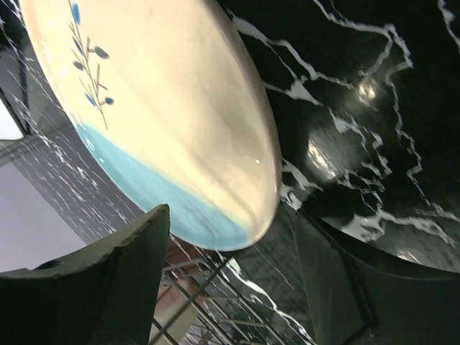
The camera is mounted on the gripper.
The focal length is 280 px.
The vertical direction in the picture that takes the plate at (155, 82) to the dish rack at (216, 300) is down.
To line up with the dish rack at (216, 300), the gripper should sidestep left.
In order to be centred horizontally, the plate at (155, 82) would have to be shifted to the right.
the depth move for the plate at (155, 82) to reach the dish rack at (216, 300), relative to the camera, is farther
